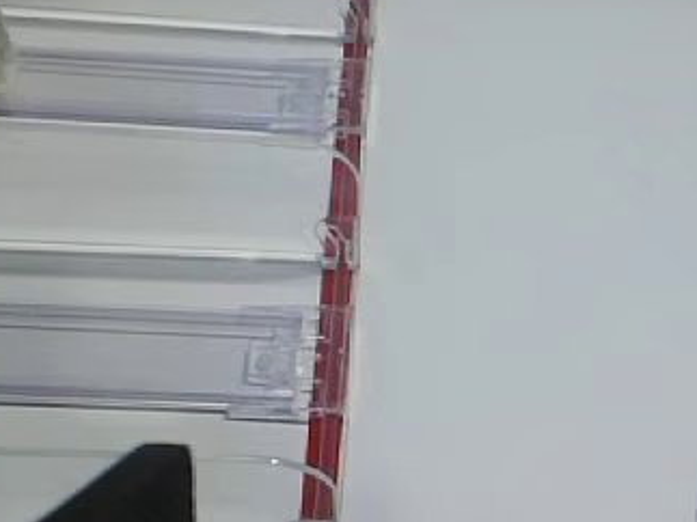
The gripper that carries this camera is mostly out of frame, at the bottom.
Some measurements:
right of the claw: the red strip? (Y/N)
N
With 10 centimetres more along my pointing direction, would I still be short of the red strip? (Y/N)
Y
